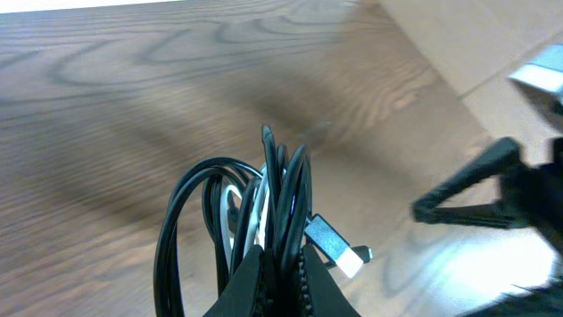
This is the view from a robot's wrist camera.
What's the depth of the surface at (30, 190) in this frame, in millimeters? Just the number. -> 282
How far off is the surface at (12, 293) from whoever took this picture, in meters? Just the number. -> 0.245
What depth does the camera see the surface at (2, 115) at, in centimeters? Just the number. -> 30.0
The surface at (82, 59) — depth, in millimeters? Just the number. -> 364
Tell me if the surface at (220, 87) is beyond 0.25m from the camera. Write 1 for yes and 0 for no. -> 1
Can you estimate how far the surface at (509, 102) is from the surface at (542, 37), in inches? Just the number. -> 5.8
